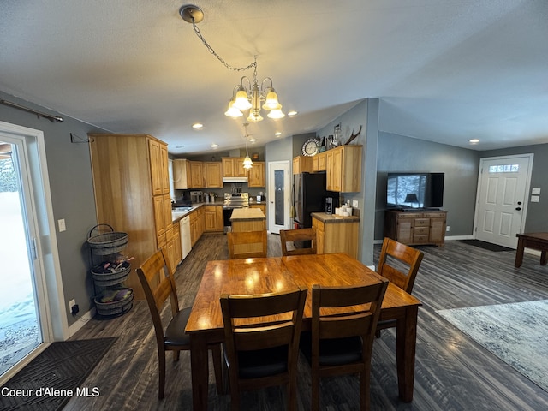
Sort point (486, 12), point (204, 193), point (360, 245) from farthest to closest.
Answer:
point (204, 193)
point (360, 245)
point (486, 12)

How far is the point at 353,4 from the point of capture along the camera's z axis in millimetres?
1412

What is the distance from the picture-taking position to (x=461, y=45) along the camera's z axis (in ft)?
6.50

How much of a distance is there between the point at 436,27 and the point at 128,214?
11.9 feet

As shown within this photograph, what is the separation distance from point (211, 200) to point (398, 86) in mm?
5579

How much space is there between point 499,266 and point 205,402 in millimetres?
5170

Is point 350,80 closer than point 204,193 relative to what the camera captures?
Yes

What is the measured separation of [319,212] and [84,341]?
3.88 meters

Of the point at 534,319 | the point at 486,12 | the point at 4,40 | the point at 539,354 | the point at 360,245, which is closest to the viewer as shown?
the point at 4,40

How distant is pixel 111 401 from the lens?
166 cm

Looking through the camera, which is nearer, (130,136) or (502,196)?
(130,136)

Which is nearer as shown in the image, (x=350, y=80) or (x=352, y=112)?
(x=350, y=80)

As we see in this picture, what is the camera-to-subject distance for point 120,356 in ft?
6.82

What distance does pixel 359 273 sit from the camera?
1928 mm

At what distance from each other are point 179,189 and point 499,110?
7.04m

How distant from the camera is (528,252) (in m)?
4.75

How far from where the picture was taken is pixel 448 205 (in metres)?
5.80

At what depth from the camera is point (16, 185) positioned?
2.02 m

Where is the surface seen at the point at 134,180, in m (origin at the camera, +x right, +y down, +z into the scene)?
(-1.75, -0.32, 2.89)

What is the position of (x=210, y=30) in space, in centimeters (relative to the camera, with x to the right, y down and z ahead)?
(-40, -110, 145)

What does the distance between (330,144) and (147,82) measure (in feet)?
11.7

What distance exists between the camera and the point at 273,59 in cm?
195

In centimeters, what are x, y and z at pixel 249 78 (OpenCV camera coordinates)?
(-24, -125, 226)
